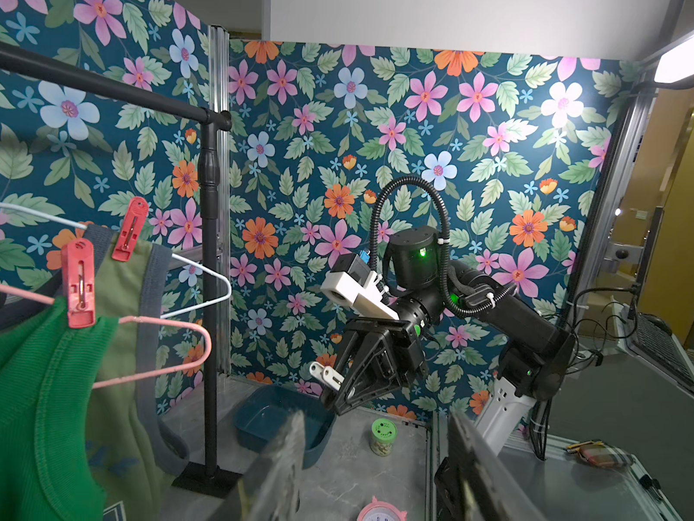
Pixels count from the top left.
The sideways and vertical offset from the gripper's axis to the red clothespin at <139, 207> is 21.6 centimeters left and 1.2 centimeters up.
The gripper's remaining advance to be level with the red clothespin at <139, 207> is 19.0 centimeters.
